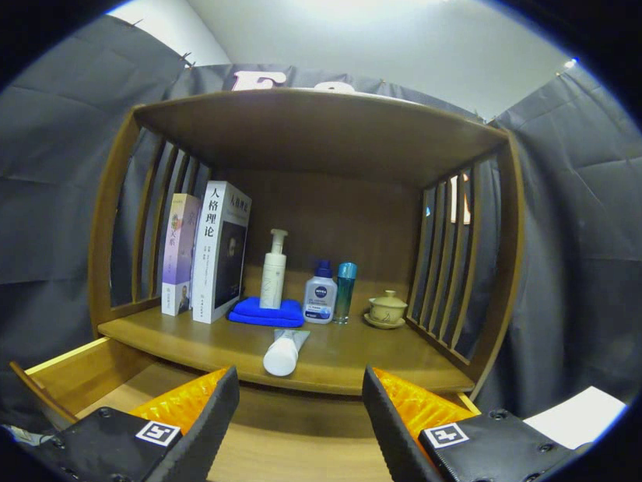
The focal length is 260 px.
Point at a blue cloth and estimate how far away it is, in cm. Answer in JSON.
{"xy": [282, 317], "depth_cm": 44.0}
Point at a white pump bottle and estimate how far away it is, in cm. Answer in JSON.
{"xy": [272, 278], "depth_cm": 49.1}
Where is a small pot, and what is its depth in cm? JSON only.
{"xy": [386, 313], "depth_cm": 46.8}
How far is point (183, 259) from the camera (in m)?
0.406
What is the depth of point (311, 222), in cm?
58.1
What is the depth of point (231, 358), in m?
0.288
